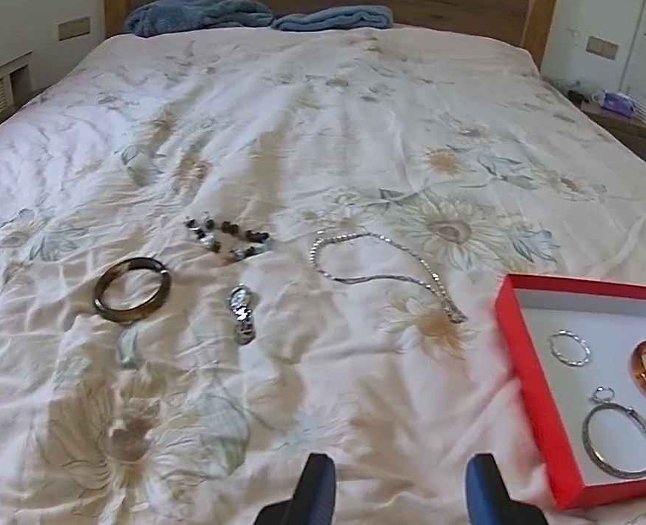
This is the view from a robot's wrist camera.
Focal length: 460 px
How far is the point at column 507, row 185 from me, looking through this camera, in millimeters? Close to 602 millimeters.
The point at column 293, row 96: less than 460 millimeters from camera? No.
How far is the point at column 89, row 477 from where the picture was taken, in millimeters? I'd estimate 257 millimeters.
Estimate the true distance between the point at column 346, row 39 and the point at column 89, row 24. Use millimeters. About 1252 millimeters apart.
